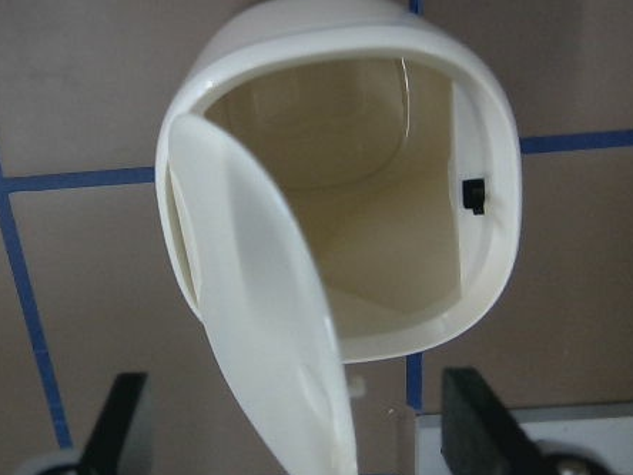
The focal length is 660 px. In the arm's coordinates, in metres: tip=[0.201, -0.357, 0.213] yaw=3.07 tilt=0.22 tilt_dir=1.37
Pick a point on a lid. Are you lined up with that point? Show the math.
Lid: at (265, 317)
Spot straight below the gripper: (290, 323)
Gap right in the picture: about -0.007 m
Gap up in the picture: about -0.004 m
Picture right, in the arm's axes = (cos(yaw), sin(yaw)) = (cos(3.07), sin(3.07)) = (-0.997, 0.072)
Picture up, in the arm's axes = (-sin(yaw), cos(yaw)) = (-0.072, -0.997)
Move = gap right * picture right + gap up * picture up = -0.007 * (-0.997, 0.072) + (-0.004) * (-0.072, -0.997) = (0.007, 0.003) m
New position = tip + move = (0.201, -0.357) + (0.007, 0.003) = (0.208, -0.354) m
Length of the move = sqrt(0.007^2 + 0.003^2) = 0.008 m
Lined up (within 0.02 m)? 0.008 < 0.02, so yes
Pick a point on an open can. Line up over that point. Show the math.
Open can: at (384, 201)
Spot straight below the gripper: (290, 323)
Gap right in the picture: about 0.055 m
Gap up in the picture: about -0.025 m (as if seen from straight overhead; perspective puts the point's pixel above the landing spot)
Picture right, in the arm's axes = (cos(yaw), sin(yaw)) = (cos(3.07), sin(3.07)) = (-0.997, 0.072)
Picture up, in the arm's axes = (-sin(yaw), cos(yaw)) = (-0.072, -0.997)
Move = gap right * picture right + gap up * picture up = 0.055 * (-0.997, 0.072) + (-0.025) * (-0.072, -0.997) = (-0.053, 0.029) m
New position = tip + move = (0.201, -0.357) + (-0.053, 0.029) = (0.148, -0.328) m
Length of the move = sqrt((-0.053)^2 + 0.029^2) = 0.060 m
Lined up already (within 0.02 m)? 0.060 >= 0.02, so no
